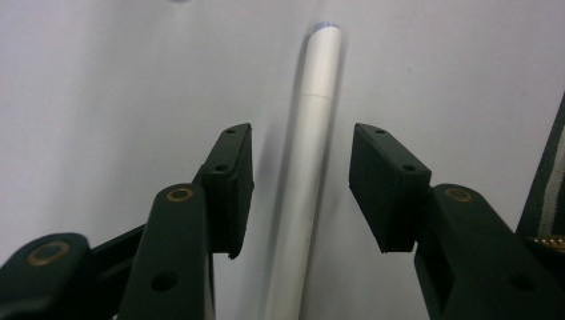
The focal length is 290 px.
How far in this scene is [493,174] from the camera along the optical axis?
123 mm

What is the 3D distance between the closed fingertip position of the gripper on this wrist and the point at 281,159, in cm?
1.3

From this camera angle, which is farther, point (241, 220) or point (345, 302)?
point (345, 302)

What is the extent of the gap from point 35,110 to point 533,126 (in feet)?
0.68

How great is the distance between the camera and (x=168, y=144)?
11.9 centimetres

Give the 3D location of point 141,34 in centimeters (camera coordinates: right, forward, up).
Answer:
(-5.7, 11.7, 5.1)

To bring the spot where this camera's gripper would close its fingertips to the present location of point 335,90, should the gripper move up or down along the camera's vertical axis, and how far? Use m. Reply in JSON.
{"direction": "up", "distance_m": 0.031}

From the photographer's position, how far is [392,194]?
7.6cm

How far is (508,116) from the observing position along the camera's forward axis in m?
0.12

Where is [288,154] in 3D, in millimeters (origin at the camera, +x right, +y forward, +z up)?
(2, 120, 3)

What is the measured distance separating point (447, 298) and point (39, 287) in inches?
3.19

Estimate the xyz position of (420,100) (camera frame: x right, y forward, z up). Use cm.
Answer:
(5.8, 12.1, 2.5)

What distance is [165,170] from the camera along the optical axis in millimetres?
119

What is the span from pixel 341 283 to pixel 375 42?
102mm

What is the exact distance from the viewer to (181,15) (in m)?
0.12

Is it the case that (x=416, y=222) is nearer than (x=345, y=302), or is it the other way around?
(x=416, y=222)

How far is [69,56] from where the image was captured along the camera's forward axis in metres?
0.12

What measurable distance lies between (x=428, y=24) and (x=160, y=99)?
0.378 feet

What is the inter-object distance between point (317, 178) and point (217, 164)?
0.155 feet

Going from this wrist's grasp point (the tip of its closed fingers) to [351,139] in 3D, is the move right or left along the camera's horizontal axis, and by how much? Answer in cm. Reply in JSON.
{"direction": "right", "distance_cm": 1.9}

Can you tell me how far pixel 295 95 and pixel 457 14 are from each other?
0.08m

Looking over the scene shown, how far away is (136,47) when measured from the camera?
0.12 m

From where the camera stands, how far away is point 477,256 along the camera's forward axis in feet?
0.18

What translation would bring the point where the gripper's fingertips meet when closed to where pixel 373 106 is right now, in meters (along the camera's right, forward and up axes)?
(0.028, 0.009, 0.024)
